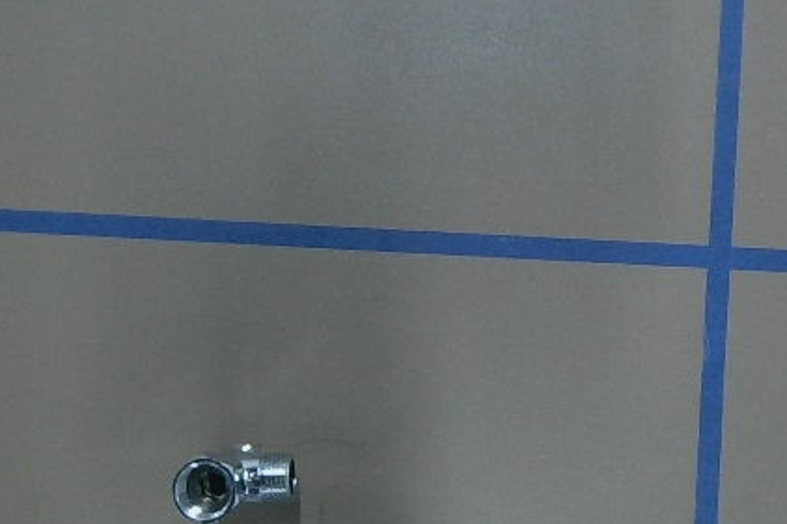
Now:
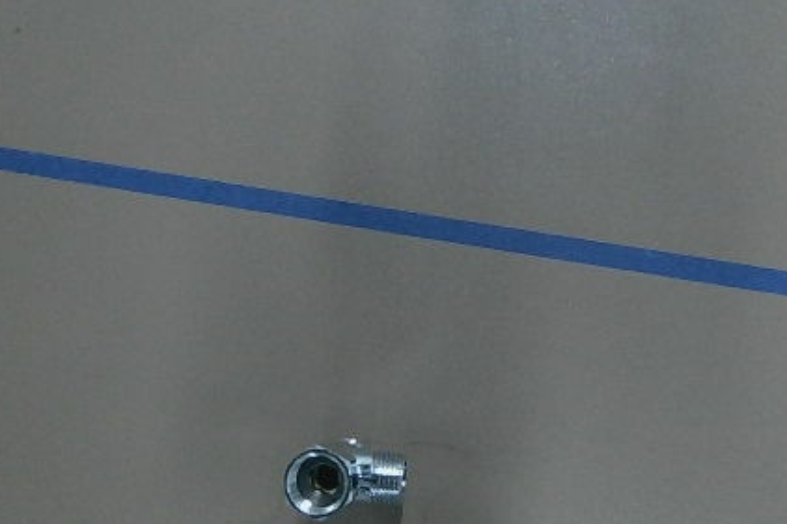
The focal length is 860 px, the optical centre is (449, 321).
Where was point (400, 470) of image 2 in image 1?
[285, 469]
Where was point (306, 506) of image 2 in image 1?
[196, 513]
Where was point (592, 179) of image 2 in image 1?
[443, 175]
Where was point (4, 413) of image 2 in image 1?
out of view
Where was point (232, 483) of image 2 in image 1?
[134, 501]
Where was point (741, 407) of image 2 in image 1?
[602, 372]
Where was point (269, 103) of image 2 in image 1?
[128, 133]
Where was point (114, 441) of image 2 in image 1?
[15, 474]
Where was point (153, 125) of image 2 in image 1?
[18, 166]
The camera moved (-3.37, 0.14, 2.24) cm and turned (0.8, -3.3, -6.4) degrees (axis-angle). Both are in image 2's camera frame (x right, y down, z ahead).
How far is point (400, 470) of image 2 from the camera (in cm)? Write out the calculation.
In image 1: (285, 469)
Lens distortion: small
With the camera's turn undone = (285, 469) rotated by (-0.8, 3.3, 6.4) degrees = (319, 464)
Shift in x = 319 - 400 = -81 px
Pixels from centre = 319 - 449 = -130 px
Depth = (focal length * move right - pixels from centre * move ahead) / shift = (860 * (-3.37) - (-130) * 2.24) / (-81) = (-2898.2 - (-291.2)) / (-81) = -2607 / (-81) = 32.2 cm
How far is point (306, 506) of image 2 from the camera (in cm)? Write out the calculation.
In image 1: (196, 513)
Lens distortion: small
With the camera's turn undone = (196, 513) rotated by (-0.8, 3.3, 6.4) degrees = (228, 496)
Shift in x = 228 - 306 = -78 px
Pixels from centre = 228 - 449 = -221 px
Depth = (focal length * move right - pixels from centre * move ahead) / shift = (860 * (-3.37) - (-221) * 2.24) / (-78) = (-2898.2 - (-495.04)) / (-78) = -2403.16 / (-78) = 30.8 cm
